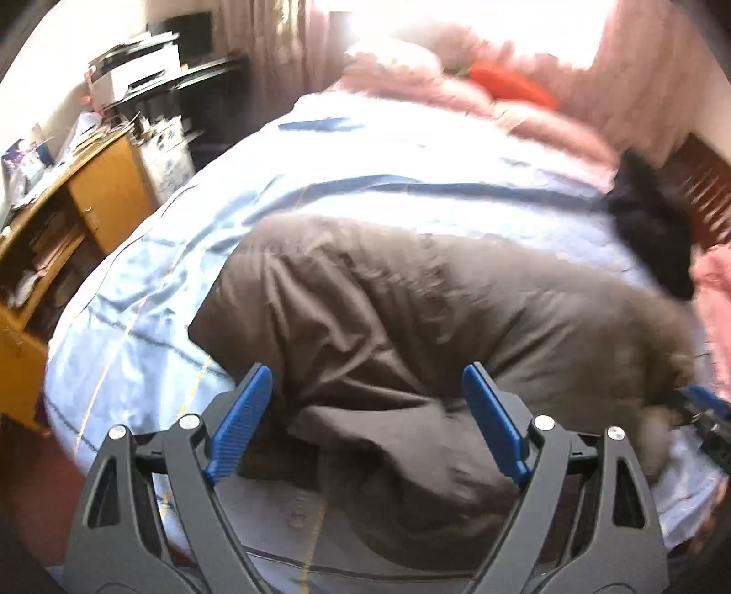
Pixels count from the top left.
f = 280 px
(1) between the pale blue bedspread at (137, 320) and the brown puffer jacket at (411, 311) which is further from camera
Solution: The pale blue bedspread.
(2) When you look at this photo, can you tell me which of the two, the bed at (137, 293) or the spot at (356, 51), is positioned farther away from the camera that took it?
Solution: The spot at (356, 51).
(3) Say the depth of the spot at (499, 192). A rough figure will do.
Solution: 52 cm.
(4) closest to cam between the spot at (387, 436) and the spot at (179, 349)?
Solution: The spot at (387, 436).
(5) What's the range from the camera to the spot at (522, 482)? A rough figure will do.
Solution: 5 cm.
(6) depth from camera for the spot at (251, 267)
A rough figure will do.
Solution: 19 cm.
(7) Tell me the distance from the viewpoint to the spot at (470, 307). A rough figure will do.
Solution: 18 cm.
